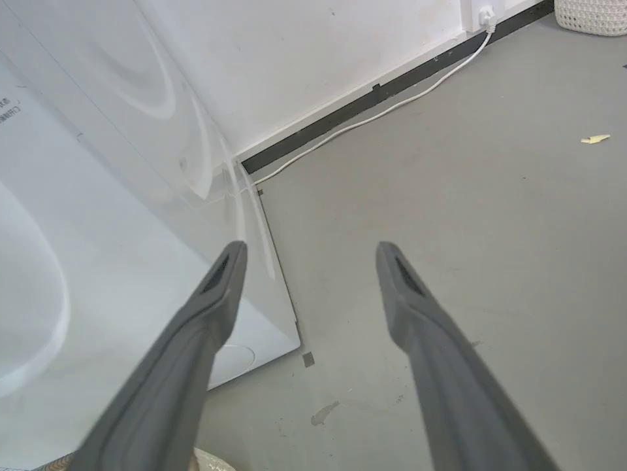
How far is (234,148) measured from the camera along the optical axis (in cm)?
82.7

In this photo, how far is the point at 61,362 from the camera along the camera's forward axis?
1.117ft

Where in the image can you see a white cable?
(383, 111)

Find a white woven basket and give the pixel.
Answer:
(612,14)

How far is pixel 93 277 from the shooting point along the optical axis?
10.90 inches

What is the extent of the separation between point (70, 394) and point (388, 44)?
89.1cm

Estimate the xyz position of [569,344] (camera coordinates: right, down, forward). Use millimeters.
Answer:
(317, 135, 396)

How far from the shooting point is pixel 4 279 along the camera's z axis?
273 mm

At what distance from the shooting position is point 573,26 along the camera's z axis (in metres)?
0.75

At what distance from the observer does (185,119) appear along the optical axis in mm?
494

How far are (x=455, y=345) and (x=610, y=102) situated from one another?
2.569ft

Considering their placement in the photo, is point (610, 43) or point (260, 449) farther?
point (610, 43)

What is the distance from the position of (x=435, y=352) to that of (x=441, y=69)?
91.5cm

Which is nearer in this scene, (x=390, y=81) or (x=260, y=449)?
(x=260, y=449)

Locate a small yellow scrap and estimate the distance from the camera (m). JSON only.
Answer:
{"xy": [595, 139], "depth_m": 0.553}

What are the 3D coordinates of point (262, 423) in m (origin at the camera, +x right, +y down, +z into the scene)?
(-0.076, 0.276, 0.466)

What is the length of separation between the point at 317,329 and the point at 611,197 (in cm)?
49.9

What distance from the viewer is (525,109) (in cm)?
65.3

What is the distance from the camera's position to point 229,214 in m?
0.46

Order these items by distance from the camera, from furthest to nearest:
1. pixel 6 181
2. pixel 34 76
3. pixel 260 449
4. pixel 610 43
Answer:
pixel 610 43, pixel 260 449, pixel 6 181, pixel 34 76
